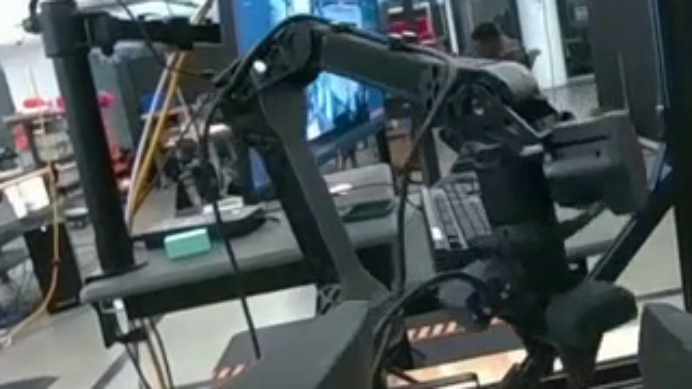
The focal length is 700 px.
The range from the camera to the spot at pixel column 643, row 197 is 19.8 in.
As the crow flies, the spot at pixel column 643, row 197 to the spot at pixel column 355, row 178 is 37.1 in.
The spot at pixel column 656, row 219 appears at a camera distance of 24.9 in.
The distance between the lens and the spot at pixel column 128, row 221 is 42.8 in.
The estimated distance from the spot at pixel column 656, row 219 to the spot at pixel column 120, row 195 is 29.6 in.
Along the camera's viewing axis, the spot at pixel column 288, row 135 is 27.0 in out.
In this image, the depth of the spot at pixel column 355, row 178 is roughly 56.0 in.
